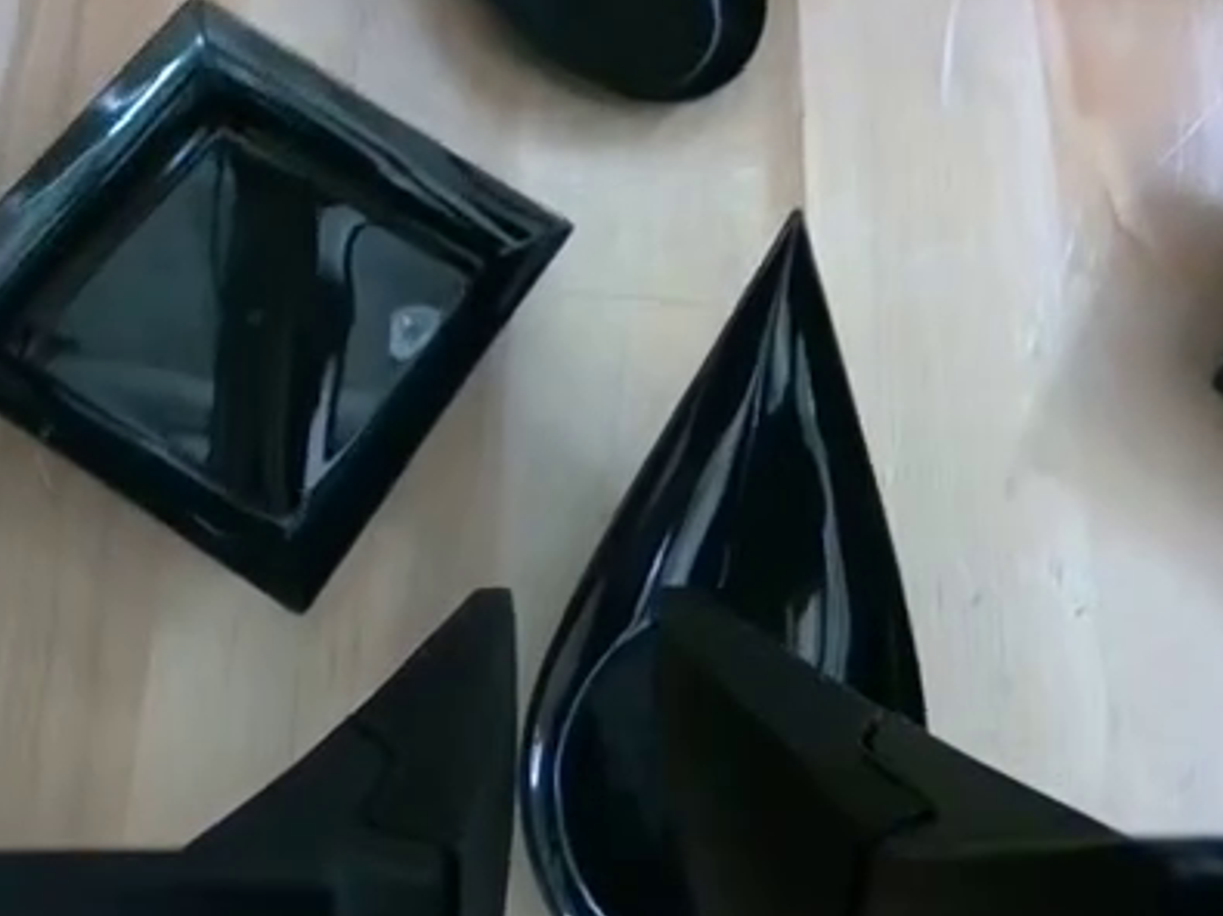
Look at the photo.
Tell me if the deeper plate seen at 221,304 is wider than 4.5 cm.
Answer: yes
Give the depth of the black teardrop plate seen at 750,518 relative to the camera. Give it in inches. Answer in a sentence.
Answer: The black teardrop plate seen at 750,518 has a depth from the camera of 4.8 in.
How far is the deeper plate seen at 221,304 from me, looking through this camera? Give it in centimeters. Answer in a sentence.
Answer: The deeper plate seen at 221,304 has a depth from the camera of 13.5 cm.
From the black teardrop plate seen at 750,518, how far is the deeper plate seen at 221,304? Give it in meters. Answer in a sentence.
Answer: In the real scene, the black teardrop plate seen at 750,518 and the deeper plate seen at 221,304 are separated by 0.074 m, point to point.
